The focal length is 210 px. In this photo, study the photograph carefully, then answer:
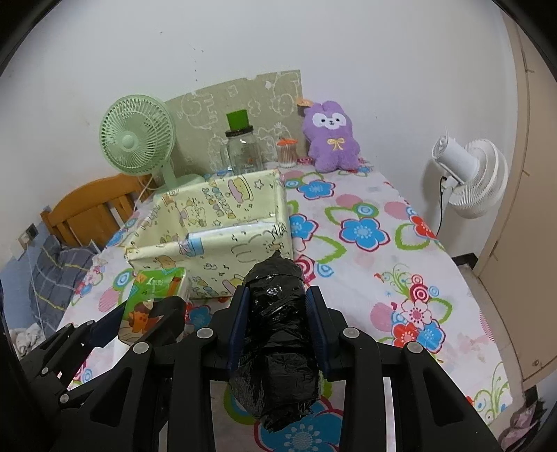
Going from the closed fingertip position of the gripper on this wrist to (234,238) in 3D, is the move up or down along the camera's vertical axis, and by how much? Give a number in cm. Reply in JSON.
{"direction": "up", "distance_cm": 3.6}

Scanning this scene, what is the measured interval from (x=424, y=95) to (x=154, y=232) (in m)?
0.84

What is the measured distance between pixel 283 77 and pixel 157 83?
1.282 ft

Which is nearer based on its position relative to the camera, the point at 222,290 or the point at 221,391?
the point at 221,391

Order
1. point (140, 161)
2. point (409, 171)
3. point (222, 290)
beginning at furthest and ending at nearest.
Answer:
point (409, 171)
point (140, 161)
point (222, 290)

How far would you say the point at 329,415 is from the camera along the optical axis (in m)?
0.14

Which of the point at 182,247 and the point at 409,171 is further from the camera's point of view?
the point at 409,171

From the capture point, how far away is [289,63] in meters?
0.46

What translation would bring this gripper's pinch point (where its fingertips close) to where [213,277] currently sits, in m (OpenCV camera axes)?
(-0.072, 0.007, 0.102)

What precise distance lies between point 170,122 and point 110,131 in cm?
15.8

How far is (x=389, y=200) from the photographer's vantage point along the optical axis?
37.5 cm

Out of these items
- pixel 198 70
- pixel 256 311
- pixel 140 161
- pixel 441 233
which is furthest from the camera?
pixel 441 233

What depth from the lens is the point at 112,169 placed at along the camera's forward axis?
0.62 metres

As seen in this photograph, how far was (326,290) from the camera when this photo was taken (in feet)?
0.81

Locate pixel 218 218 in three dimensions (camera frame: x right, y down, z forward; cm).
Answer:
(-9.6, -3.4, 34.7)

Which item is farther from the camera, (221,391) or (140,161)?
(140,161)

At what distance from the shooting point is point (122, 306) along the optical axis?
0.14 metres

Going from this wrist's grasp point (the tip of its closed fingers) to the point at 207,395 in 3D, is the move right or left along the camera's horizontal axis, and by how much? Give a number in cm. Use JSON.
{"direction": "left", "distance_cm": 2.2}

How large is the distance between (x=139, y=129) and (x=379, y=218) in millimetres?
525

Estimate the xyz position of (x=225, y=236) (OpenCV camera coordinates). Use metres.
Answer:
(-0.048, -0.002, 0.197)

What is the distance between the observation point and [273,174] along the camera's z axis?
1.019 feet

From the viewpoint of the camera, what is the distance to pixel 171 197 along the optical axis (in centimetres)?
32.2

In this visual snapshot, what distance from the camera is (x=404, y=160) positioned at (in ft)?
2.04

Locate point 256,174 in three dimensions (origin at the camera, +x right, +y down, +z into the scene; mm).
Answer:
(-31, -95, 311)

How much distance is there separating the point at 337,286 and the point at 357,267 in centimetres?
4.1

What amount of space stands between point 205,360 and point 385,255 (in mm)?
271

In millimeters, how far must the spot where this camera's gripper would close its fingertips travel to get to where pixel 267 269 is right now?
19
